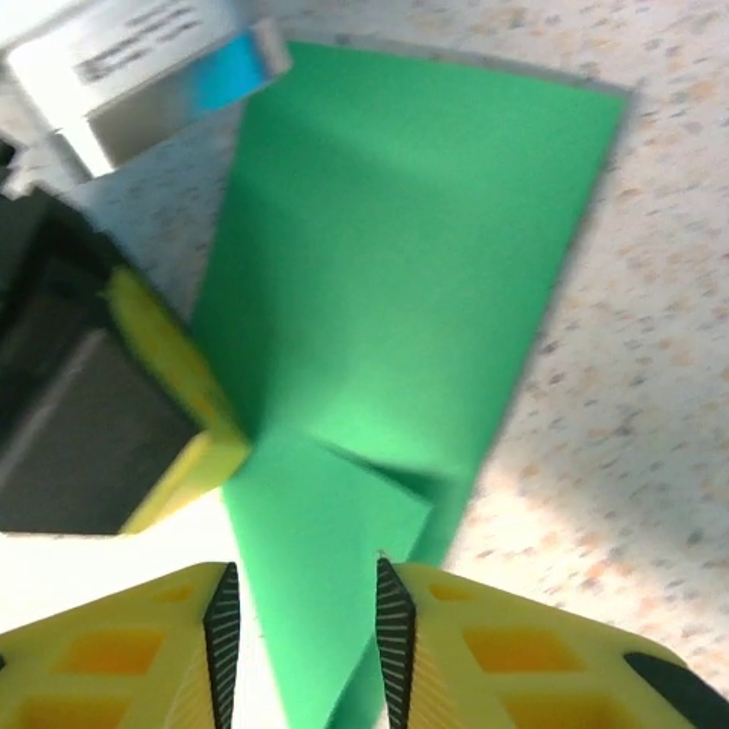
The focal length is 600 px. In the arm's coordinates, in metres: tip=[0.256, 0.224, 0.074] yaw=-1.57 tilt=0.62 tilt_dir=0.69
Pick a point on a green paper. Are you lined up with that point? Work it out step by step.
Green paper: pixel (309, 530)
Where the gripper would land if it went straight down: (412, 507)
Gap right in the image ≈ -0.030 m
Gap up in the image ≈ -0.009 m
Image right, in the arm's axes = (cos(yaw), sin(yaw)) = (cos(-1.57), sin(-1.57)) = (0.001, -1.000)
Image up, in the arm's axes = (-sin(yaw), cos(yaw)) = (1.000, 0.001)
Move = gap right × image right + gap up × image up = -0.030 × (0.001, -1.000) + (-0.009) × (1.000, 0.001) = (-0.009, 0.030) m
New position = tip + move = (0.256, 0.224) + (-0.009, 0.030) = (0.247, 0.254) m
Length of the move = √((-0.009)² + 0.030²) = 0.031 m
Lined up (within 0.02 m)? 0.031 ≥ 0.02, so no
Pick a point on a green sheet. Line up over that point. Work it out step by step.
Green sheet: pixel (407, 193)
Where the gripper would land if it went straight down: (412, 507)
Gap right in the image ≈ 0.000 m
Gap up in the image ≈ 0.081 m
Image right, in the arm's axes = (cos(yaw), sin(yaw)) = (cos(-1.57), sin(-1.57)) = (0.001, -1.000)
Image up, in the arm's axes = (-sin(yaw), cos(yaw)) = (1.000, 0.001)
Move = gap right × image right + gap up × image up = 0.000 × (0.001, -1.000) + 0.081 × (1.000, 0.001) = (0.081, 0.000) m
New position = tip + move = (0.256, 0.224) + (0.081, 0.000) = (0.337, 0.224) m
Length of the move = √(0.081² + 0.000²) = 0.081 m
Lined up to begin with (within 0.02 m)? 0.081 ≥ 0.02, so no
